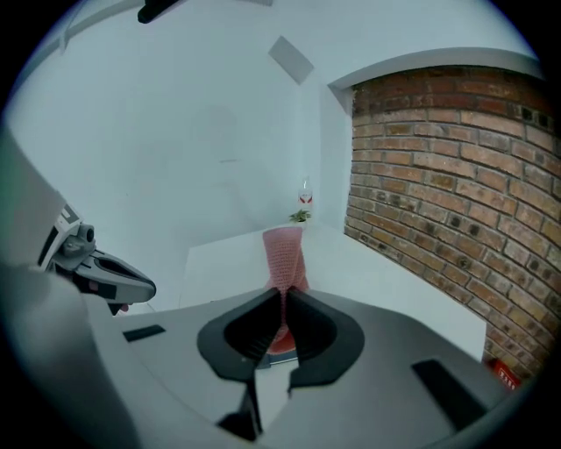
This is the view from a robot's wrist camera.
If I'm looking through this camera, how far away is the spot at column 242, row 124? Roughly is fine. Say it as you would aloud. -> Forty-eight centimetres.
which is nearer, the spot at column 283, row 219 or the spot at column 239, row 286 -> The spot at column 239, row 286.
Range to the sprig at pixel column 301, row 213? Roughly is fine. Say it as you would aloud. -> Fifty-four centimetres.
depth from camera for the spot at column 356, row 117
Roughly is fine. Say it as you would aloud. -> Fifty-one centimetres.
